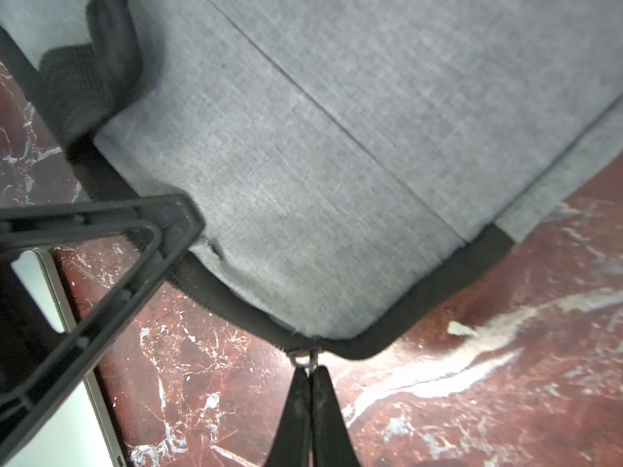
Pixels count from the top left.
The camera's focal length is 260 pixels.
Could you estimate how far the point at [264, 193] is from the camera?
3.7 inches.
How far from the camera would you say the point at [544, 311] is?
4.0 inches.
distance from camera to the point at [234, 47]?
3.5 inches.
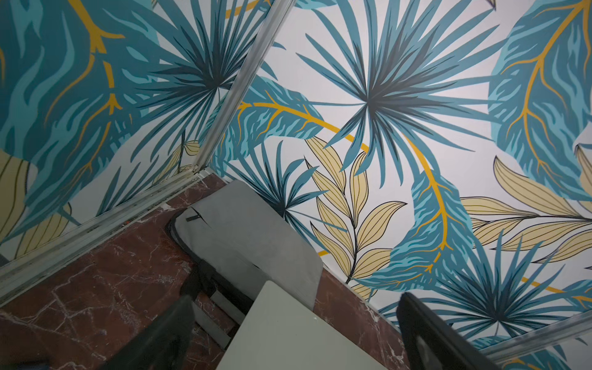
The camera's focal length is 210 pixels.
Could you estimate how far the point at [253, 238] is from the camera?
22.4 inches.
How far from the camera would you say the point at [68, 354] is?
11.0 inches.
distance from camera to the point at [462, 18]?
17.9 inches.
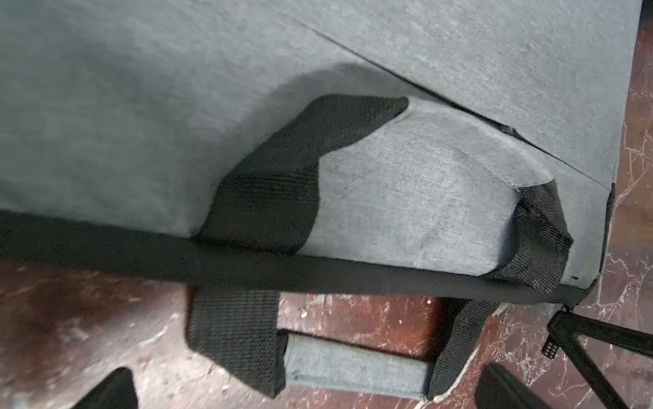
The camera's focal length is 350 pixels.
Could you estimate how far the point at [151, 78] is from the camera?
3.5 inches.
How far from the camera would you say the point at [56, 302] is?
4.3 inches.
distance from camera to the point at [226, 308]?
5.2 inches.
